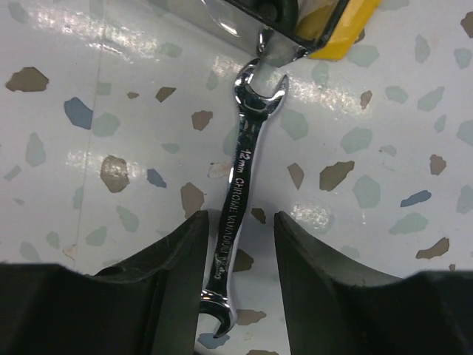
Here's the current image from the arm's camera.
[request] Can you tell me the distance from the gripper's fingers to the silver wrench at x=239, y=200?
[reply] 9 mm
